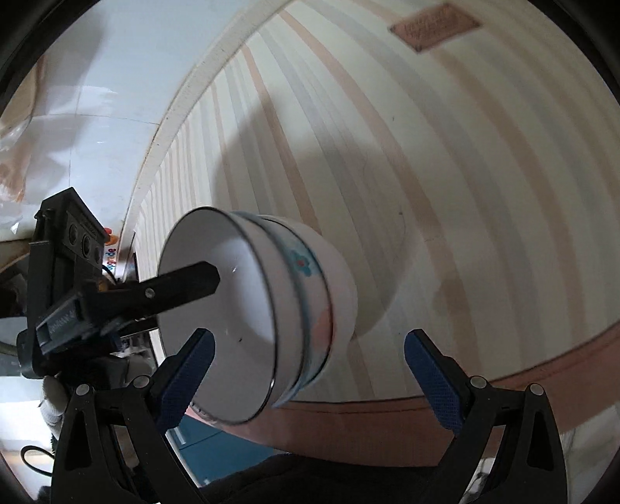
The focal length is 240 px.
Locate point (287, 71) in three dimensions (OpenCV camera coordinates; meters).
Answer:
(-0.023, -0.190, 0.200)

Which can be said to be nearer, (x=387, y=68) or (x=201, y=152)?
(x=387, y=68)

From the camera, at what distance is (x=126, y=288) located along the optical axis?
8.7 cm

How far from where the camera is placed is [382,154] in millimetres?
148

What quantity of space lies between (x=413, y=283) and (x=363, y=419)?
0.393 ft

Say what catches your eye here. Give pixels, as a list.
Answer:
- brown baseboard [576,381]

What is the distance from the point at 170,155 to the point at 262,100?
0.947ft

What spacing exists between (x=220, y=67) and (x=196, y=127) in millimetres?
112

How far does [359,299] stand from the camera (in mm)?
163

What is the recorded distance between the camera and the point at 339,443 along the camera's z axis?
172mm

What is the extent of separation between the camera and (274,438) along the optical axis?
229 millimetres

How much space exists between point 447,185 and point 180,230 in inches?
6.27

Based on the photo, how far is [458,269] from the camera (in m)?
0.121

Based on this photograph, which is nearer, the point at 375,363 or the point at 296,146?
the point at 375,363

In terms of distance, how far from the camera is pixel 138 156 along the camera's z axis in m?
0.393

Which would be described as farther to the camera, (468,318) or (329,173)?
(329,173)

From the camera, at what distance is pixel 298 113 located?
0.192 meters

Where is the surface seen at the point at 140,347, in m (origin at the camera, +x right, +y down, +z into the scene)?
(-0.644, 0.352, 0.690)
